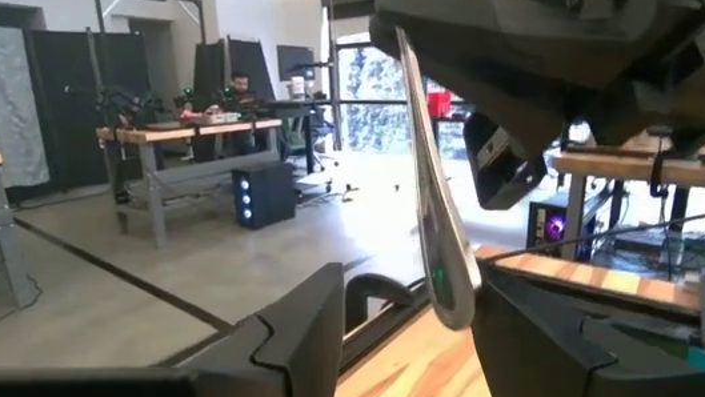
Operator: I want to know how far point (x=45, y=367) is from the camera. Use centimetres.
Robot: Around 194.6 cm.
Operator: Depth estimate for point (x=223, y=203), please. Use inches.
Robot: It's about 179.9 in away.
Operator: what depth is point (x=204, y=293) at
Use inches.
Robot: It's about 101.9 in away.
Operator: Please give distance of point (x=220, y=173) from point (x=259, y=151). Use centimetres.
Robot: approx 47.6 cm
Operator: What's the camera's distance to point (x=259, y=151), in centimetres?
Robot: Somewhere near 403.2 cm.
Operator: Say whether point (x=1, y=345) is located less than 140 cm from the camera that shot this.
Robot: no
